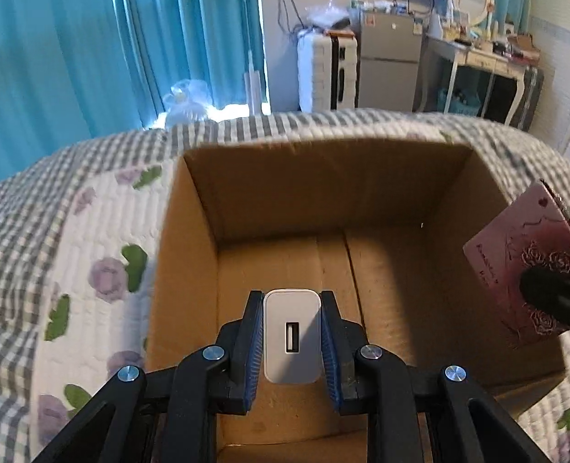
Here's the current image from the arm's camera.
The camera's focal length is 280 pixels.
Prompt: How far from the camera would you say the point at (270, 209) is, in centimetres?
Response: Its depth is about 21.7 centimetres.

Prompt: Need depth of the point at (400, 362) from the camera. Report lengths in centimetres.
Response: About 6.9 centimetres from the camera.

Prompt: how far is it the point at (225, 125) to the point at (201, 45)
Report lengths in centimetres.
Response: Looks like 171.2 centimetres.

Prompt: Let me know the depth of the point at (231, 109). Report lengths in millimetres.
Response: It's roughly 1945 millimetres from the lens.

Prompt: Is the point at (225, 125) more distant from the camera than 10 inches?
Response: yes

